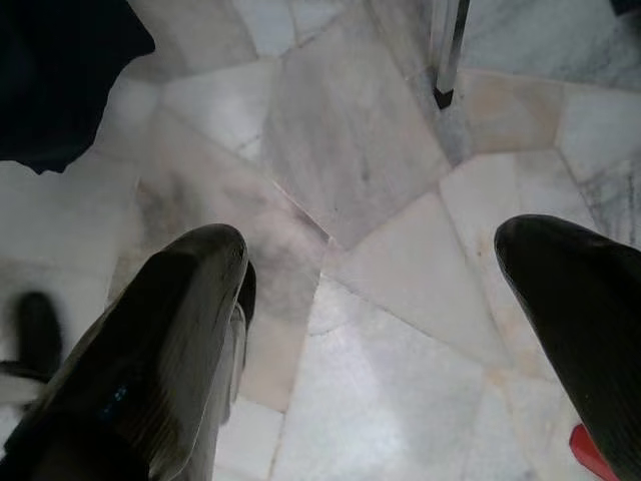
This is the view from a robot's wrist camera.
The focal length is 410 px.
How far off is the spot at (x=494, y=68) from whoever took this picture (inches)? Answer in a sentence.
Relative to the camera, the spot at (x=494, y=68) sits at a depth of 26.3 in.
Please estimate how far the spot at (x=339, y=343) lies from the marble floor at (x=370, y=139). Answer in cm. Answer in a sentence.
The distance separating the spot at (x=339, y=343) and the marble floor at (x=370, y=139) is roughly 32.9 cm.
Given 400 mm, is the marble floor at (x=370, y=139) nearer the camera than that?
No.
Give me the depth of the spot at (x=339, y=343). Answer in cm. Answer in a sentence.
The spot at (x=339, y=343) sits 64.7 cm from the camera.
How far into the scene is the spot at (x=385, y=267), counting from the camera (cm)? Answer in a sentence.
The z-distance from the camera to the spot at (x=385, y=267) is 65.5 cm.
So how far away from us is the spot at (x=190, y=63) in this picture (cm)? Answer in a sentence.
From the lens, the spot at (x=190, y=63) is about 63.2 cm away.
